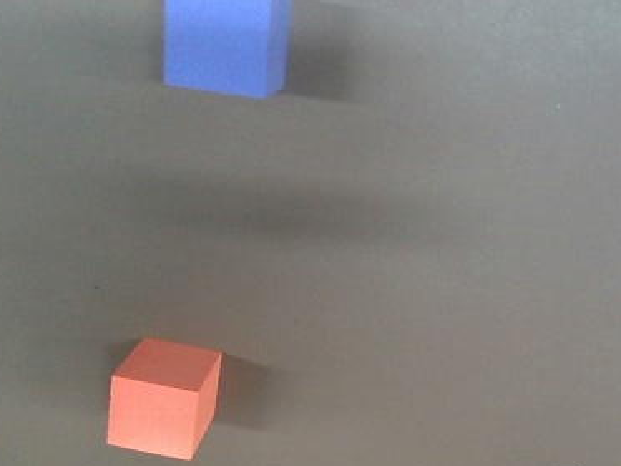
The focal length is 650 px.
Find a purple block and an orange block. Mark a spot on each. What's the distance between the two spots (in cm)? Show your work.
Purple block: pixel (221, 32), depth: about 36.3 cm
Orange block: pixel (165, 397), depth: about 45.2 cm
Offset in the image plane: about 23.7 cm
Depth offset = 45.2 - 36.3 = 8.9 cm
Distance = sqrt(offset in the image plane^2 + depth offset^2) = sqrt(23.7^2 + 8.9^2) = 25.3 cm
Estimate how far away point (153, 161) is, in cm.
45.3
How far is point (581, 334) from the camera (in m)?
0.493
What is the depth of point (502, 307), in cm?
48.7
